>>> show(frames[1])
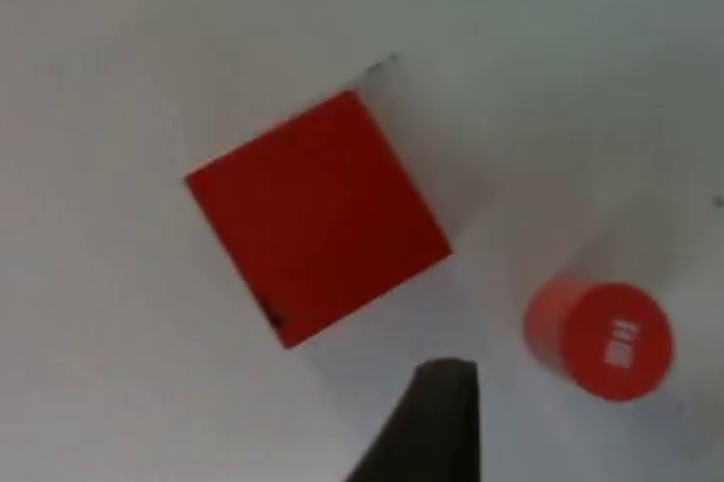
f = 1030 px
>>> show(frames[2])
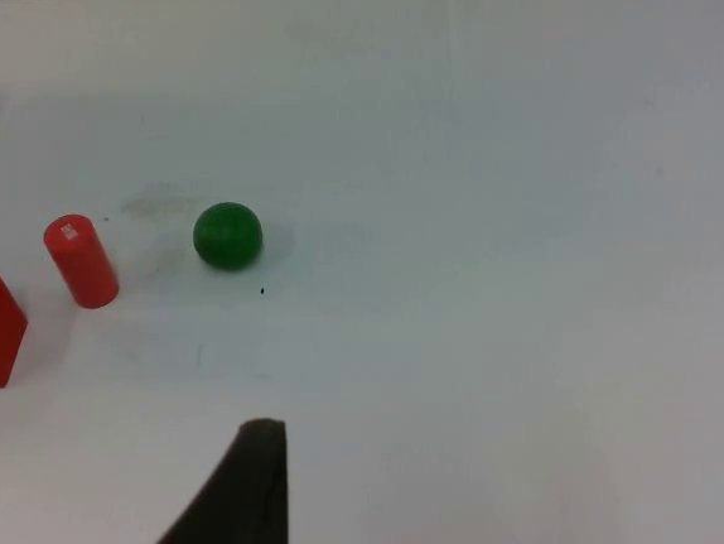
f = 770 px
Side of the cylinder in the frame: left.
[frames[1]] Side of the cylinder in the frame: right.
